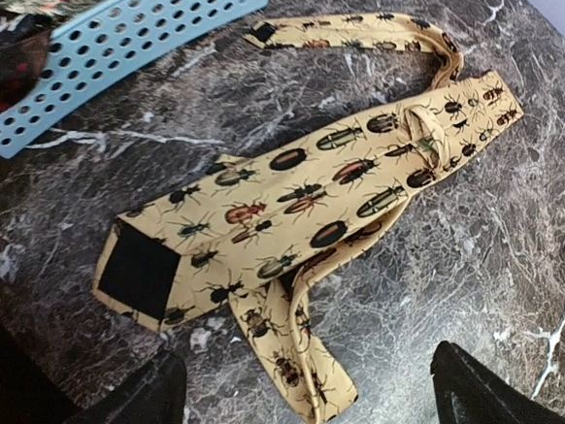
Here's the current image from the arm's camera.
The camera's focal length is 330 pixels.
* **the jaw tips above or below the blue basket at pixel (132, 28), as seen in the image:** below
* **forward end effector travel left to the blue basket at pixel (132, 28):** 16 cm
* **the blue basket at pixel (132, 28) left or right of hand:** left
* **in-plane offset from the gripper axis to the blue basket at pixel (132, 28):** 12 cm to the left, then 11 cm up
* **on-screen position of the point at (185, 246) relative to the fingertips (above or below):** above
